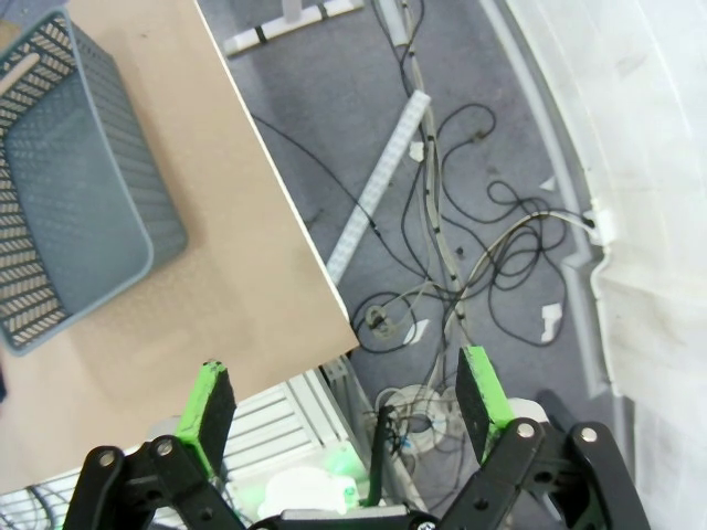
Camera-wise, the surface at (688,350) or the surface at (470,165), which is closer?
surface at (688,350)

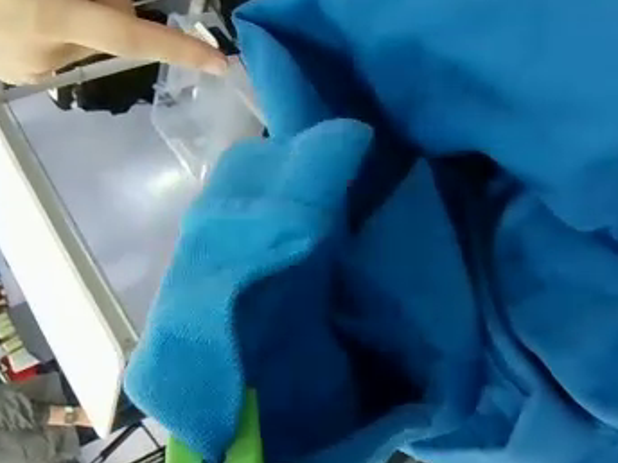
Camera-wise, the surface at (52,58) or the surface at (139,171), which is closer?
surface at (52,58)

